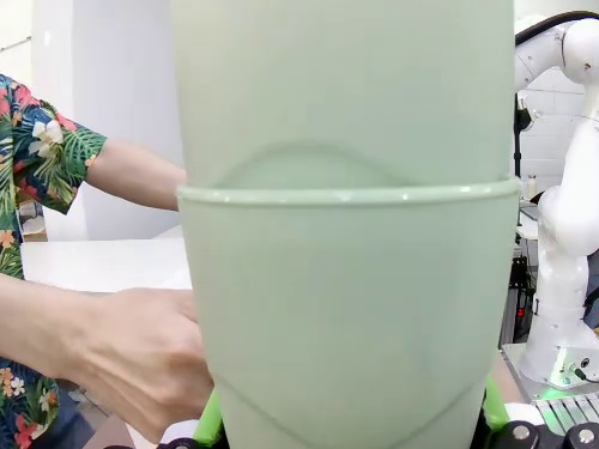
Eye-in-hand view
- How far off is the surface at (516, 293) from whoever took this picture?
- 78.6in
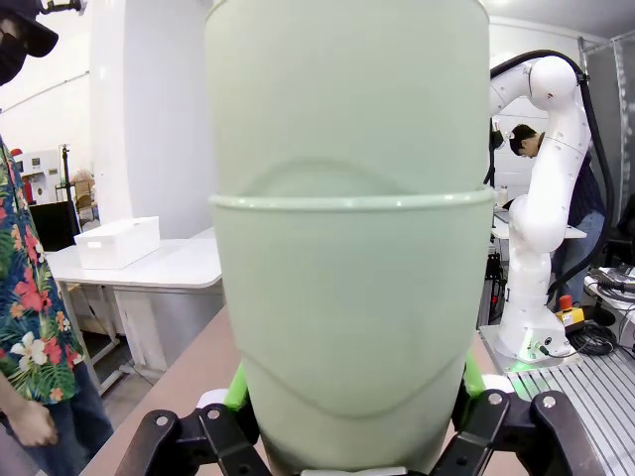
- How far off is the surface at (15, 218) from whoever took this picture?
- 18.9in
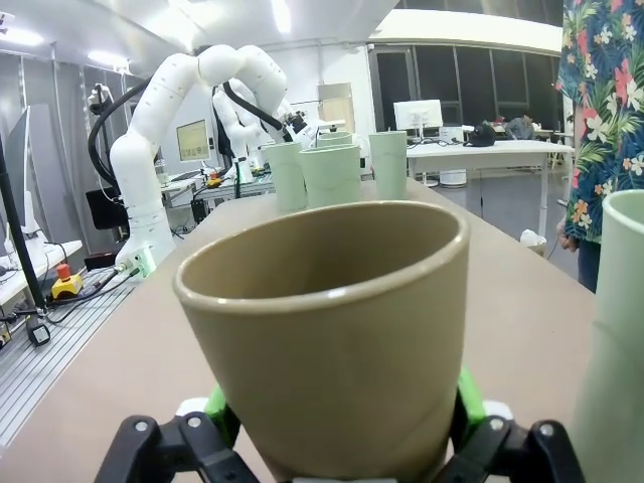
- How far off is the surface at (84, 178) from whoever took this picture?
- 153.5in
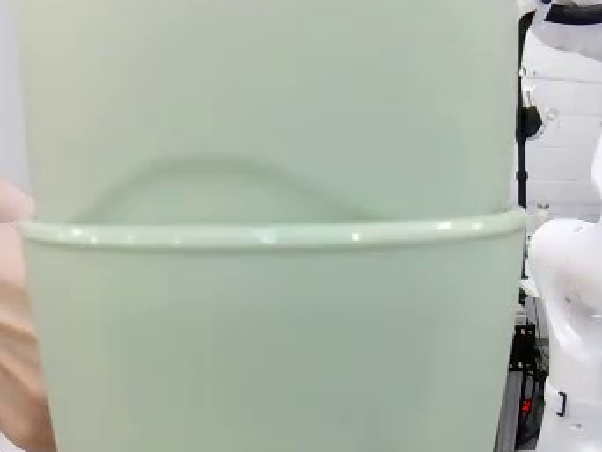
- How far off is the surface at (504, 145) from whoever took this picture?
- 3.1in
